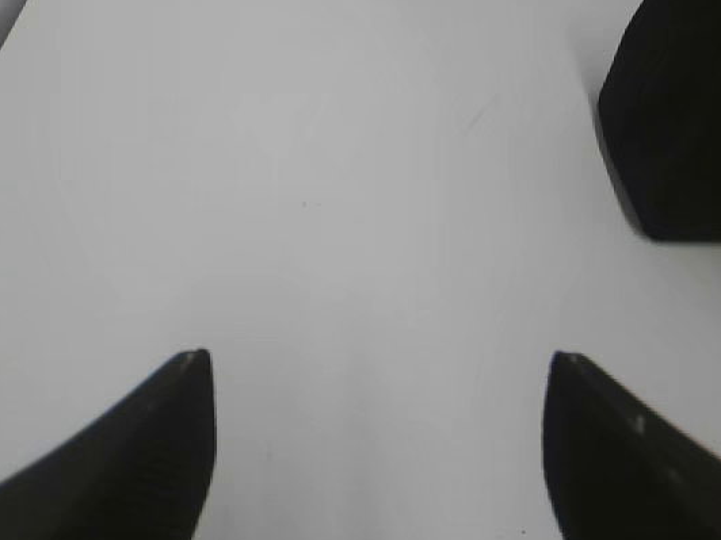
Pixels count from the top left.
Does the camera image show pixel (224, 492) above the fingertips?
no
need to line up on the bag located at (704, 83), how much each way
right 184 mm, up 12 mm
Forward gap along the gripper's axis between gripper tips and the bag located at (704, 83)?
276 mm
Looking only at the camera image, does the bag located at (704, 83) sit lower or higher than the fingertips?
higher
